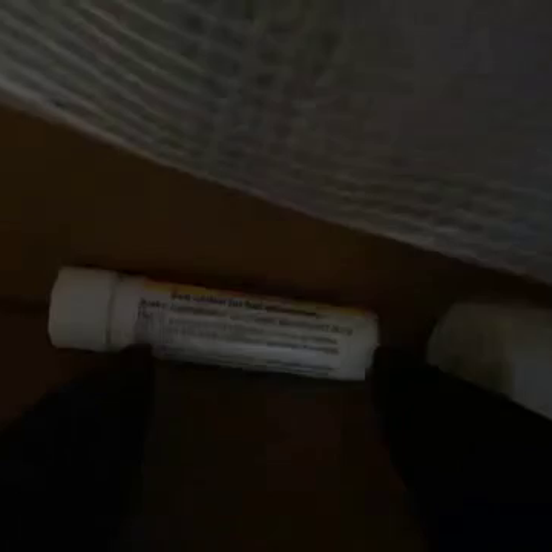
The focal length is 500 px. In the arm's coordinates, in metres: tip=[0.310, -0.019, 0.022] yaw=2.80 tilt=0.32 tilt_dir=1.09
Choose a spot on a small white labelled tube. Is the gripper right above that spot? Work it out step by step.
Small white labelled tube: at (210, 325)
Spot straight below the gripper: (267, 361)
Offset right in the image ≈ -0.012 m
Offset up in the image ≈ 0.008 m
Image right, in the arm's axes = (cos(yaw), sin(yaw)) = (cos(2.80), sin(2.80)) = (-0.942, 0.335)
Image up, in the arm's axes = (-sin(yaw), cos(yaw)) = (-0.335, -0.942)
Move = offset right · image right + offset up · image up = -0.012 · (-0.942, 0.335) + 0.008 · (-0.335, -0.942) = (0.009, -0.012) m
Goal = tip + move = (0.310, -0.019) + (0.009, -0.012) = (0.319, -0.031) m
Distance to move = √(0.009² + (-0.012)²) = 0.015 m
Lined up (within 0.02 m)? 0.015 < 0.02, so yes
